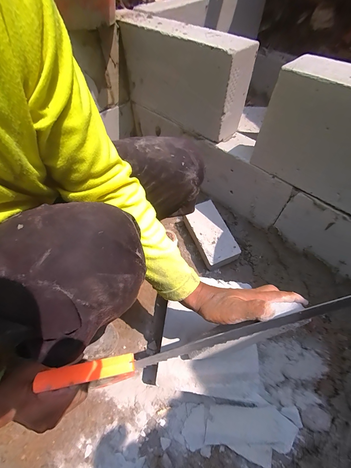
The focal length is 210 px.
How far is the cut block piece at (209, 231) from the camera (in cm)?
62.6
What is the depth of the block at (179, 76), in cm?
57.5
